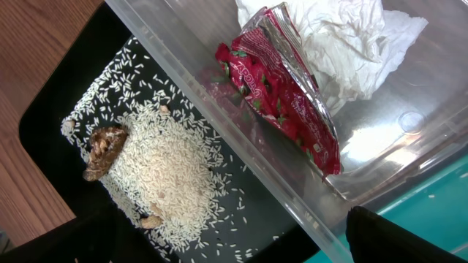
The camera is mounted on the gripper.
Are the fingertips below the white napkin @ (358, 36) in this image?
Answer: yes
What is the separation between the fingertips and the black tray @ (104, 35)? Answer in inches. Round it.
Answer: 9 inches
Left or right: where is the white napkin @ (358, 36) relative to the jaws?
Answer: right
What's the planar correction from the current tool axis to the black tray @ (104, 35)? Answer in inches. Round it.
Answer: left by 5 inches, then up by 2 inches
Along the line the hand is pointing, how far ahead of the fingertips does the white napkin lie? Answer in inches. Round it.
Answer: 4 inches
